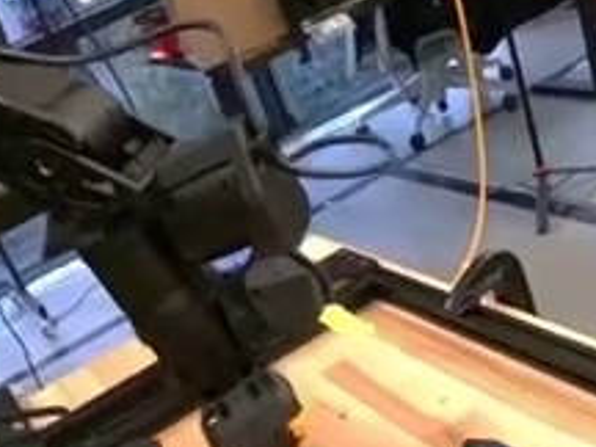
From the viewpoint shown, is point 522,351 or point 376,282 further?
point 376,282

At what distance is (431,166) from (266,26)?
3.562 ft

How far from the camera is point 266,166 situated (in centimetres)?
50.8

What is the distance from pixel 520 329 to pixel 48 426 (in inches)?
14.90

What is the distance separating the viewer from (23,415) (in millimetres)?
705

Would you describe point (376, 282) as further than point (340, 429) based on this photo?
Yes

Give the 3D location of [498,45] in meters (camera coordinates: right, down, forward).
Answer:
(0.671, -0.594, 3.162)

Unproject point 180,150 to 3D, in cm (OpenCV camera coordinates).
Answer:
(-6.7, -4.0, 51.0)

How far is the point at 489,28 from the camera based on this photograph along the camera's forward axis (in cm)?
298.3

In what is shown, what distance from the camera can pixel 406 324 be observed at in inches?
27.97

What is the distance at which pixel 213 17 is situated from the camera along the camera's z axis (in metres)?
2.33

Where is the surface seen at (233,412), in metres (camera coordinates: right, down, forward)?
(-0.038, 0.108, 0.502)

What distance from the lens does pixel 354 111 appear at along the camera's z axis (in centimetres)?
378.0

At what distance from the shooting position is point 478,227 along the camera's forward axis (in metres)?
2.73

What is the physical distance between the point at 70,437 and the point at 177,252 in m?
0.27

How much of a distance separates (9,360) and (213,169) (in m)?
2.62

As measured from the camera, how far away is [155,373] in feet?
2.43

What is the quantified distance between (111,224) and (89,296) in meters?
2.75

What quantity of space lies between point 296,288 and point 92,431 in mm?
267

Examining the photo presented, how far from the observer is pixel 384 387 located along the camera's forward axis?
0.64 m
